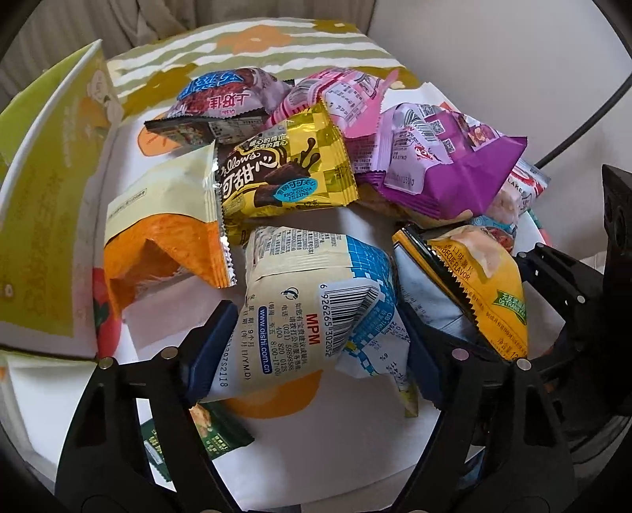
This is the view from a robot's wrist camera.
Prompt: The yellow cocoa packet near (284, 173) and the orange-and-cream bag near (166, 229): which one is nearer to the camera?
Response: orange-and-cream bag

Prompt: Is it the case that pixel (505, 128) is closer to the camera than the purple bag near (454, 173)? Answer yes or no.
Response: no

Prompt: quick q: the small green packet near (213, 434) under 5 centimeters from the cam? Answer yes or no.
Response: no

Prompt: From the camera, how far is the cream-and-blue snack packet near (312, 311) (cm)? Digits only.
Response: 9.2

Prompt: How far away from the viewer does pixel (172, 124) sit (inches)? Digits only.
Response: 6.1

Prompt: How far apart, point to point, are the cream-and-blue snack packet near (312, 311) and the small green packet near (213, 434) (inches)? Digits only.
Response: 4.7

